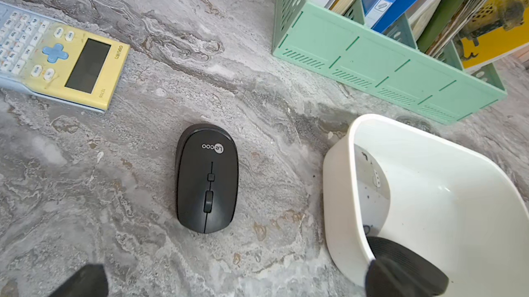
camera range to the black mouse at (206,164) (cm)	24.5
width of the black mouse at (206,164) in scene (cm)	5.4
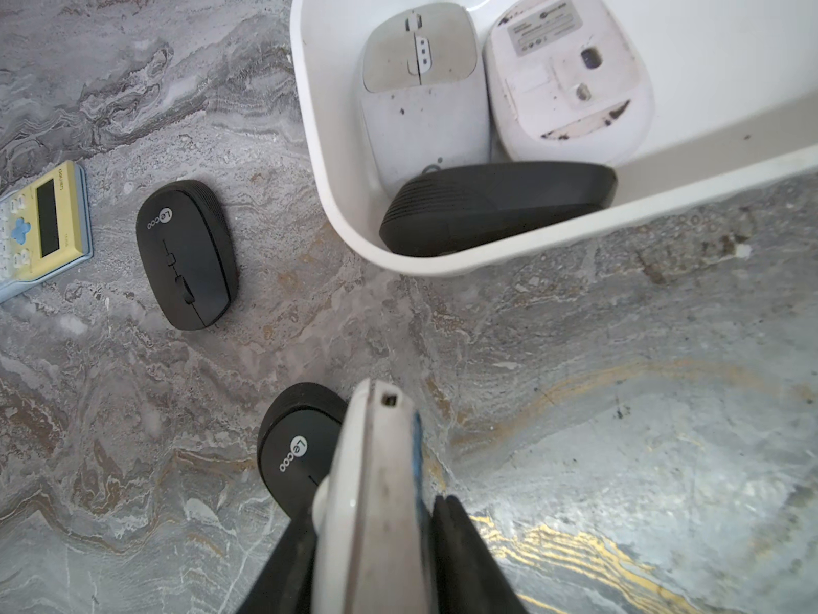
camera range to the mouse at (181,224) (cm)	21.2
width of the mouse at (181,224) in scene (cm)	5.8
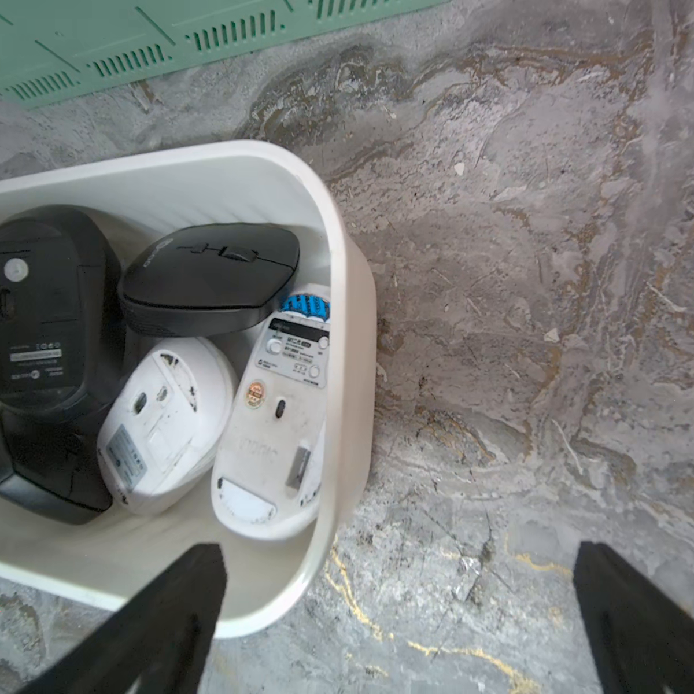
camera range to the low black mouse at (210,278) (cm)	16.9
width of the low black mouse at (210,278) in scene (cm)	5.1
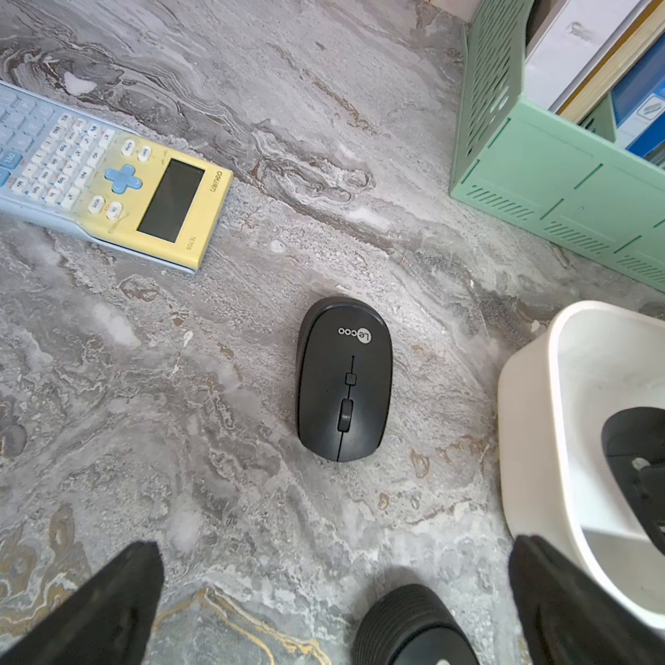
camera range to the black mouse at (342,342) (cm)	21.7
